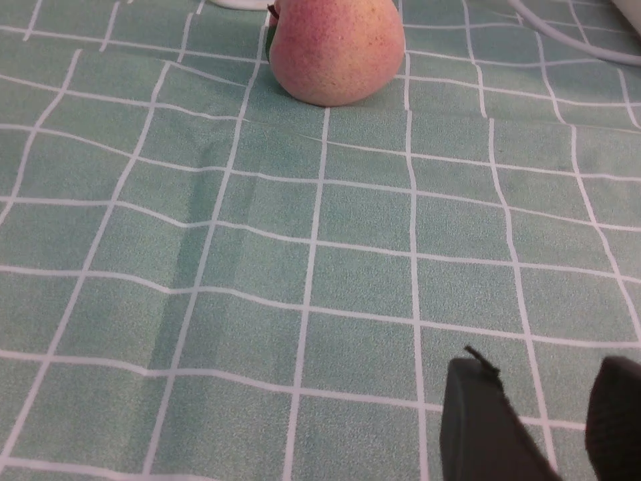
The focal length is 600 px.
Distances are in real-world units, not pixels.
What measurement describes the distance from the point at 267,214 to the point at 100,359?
9.9 cm

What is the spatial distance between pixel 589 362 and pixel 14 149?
259 mm

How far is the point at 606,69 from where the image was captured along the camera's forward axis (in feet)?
1.354

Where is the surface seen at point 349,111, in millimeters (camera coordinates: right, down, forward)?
(16, -72, 340)

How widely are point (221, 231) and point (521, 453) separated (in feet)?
0.634

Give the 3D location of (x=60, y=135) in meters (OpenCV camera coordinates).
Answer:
(-0.120, -0.048, 0.277)

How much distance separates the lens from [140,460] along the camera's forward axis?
0.599 feet

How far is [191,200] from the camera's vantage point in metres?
0.269

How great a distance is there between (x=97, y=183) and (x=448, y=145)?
183 millimetres

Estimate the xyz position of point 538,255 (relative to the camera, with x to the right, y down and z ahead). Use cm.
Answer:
(10.0, 0.7, 28.1)

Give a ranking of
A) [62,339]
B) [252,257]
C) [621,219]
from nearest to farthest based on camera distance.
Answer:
[62,339] → [252,257] → [621,219]

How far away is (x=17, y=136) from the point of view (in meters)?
0.271

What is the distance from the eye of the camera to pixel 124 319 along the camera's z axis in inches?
8.56

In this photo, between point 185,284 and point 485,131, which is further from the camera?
point 485,131

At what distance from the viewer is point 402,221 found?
11.14 inches

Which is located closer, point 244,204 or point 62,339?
point 62,339

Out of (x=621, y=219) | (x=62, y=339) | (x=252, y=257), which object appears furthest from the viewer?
(x=621, y=219)

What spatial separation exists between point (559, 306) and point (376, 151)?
0.391ft

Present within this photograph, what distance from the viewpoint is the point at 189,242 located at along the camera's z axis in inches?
9.87

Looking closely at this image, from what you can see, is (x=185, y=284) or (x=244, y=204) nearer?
(x=185, y=284)

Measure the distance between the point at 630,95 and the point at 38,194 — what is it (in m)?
0.355

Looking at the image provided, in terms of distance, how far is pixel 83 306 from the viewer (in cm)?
21.8

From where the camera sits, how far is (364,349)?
228 mm
